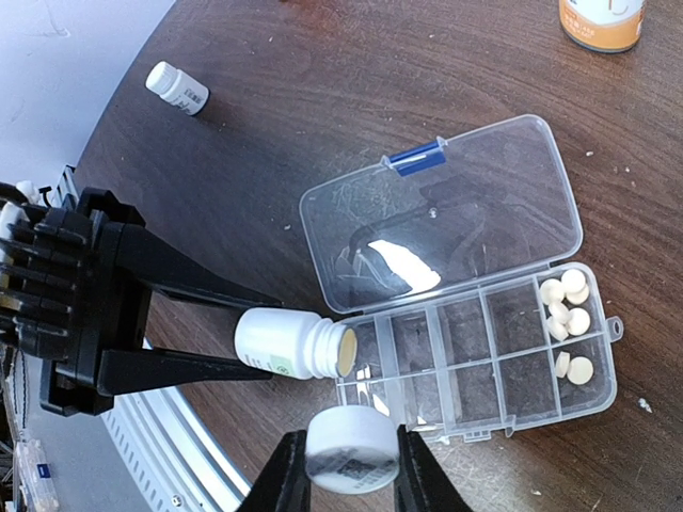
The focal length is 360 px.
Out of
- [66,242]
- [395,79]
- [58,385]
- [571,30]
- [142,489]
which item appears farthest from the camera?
[142,489]

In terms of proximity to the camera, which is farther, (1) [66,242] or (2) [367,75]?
(2) [367,75]

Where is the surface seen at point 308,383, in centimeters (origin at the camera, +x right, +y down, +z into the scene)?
(-2.1, 7.4, 19.7)

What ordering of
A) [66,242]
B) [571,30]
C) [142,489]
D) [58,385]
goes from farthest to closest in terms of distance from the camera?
[142,489]
[571,30]
[58,385]
[66,242]

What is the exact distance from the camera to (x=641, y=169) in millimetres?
135

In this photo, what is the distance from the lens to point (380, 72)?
8.75 inches

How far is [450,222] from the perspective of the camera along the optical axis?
0.18m

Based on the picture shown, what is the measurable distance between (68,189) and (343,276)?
569mm

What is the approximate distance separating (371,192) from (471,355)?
0.10 metres

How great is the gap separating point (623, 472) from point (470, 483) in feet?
0.25

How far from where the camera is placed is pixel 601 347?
12.8 centimetres

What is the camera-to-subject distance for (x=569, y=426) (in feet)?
0.43

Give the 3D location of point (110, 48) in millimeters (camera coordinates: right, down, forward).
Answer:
(-417, -361, 473)

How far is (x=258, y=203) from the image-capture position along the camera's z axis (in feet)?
0.81

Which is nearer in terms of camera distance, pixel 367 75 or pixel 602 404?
pixel 602 404

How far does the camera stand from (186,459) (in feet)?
0.75

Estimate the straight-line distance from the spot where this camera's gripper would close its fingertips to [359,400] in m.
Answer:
0.09

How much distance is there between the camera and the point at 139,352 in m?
0.13

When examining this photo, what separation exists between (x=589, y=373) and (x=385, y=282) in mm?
112

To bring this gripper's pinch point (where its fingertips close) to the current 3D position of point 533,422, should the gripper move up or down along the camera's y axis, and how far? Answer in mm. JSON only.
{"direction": "down", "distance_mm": 19}

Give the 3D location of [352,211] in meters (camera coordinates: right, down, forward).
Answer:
(0.003, -0.024, 0.208)

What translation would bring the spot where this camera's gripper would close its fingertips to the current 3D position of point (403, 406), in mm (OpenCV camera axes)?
(27, 22, 76)

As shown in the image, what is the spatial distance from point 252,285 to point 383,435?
0.17 metres

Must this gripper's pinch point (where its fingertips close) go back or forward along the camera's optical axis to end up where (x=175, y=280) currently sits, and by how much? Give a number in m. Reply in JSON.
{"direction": "forward", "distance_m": 0.048}

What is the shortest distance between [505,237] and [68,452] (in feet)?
1.83

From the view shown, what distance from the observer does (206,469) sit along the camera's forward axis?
0.22 metres
